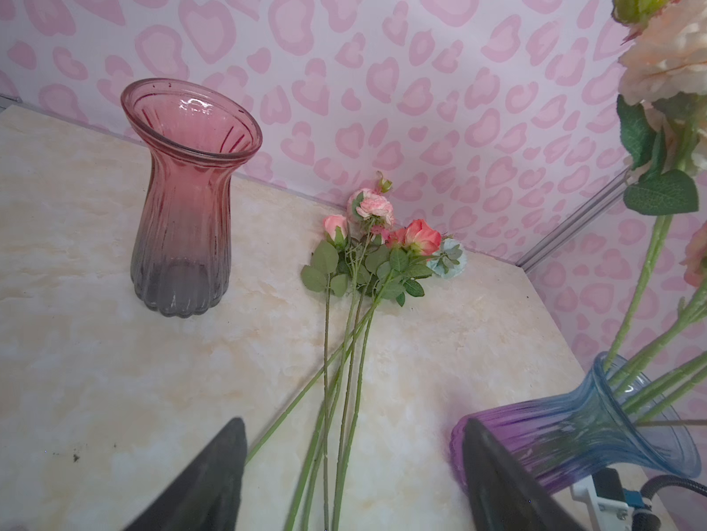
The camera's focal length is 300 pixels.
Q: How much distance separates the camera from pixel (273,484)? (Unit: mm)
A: 294
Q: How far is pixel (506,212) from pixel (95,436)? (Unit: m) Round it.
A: 0.83
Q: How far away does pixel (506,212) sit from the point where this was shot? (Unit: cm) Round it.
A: 76
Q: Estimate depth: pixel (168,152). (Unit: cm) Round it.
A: 21
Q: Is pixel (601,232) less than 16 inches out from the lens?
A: No.
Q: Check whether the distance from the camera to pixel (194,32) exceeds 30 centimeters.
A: Yes.
